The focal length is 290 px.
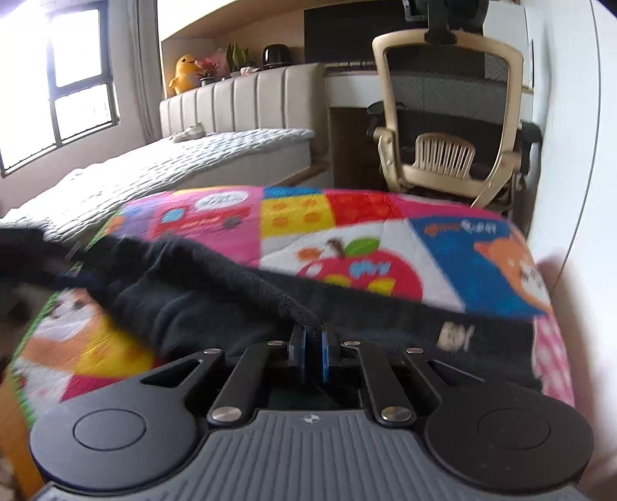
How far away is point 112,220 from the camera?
1.433 feet

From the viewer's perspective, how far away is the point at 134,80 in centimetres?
201.0

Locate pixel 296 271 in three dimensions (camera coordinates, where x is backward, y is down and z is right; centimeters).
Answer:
(-31.0, 0.9, -1.7)

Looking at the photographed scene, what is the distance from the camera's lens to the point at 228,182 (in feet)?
3.005

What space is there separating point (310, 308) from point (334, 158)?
4.228 ft

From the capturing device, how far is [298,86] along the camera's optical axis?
1.160 metres

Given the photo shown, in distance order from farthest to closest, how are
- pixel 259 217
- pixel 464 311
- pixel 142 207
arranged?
pixel 142 207 → pixel 259 217 → pixel 464 311

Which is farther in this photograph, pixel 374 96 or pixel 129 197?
pixel 374 96

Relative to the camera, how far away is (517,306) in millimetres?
233

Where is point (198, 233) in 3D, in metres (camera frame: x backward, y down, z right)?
(-0.380, -0.041, -0.159)

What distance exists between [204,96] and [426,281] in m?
1.797

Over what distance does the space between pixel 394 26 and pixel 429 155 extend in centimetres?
95.5

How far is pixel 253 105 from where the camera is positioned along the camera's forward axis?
1.338m

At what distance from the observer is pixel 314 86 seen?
113.7 cm

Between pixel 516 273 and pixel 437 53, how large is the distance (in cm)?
69.1

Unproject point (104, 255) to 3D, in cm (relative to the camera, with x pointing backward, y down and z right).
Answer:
(-29.1, -0.9, -25.9)

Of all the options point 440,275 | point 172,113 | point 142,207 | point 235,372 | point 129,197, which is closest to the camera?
point 235,372

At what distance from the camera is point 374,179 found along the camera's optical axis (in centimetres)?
170.2

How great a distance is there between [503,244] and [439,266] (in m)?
0.124

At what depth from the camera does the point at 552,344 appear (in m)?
0.196

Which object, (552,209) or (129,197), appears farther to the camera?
(129,197)

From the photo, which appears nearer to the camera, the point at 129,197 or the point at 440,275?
the point at 440,275

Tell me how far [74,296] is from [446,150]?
965 mm
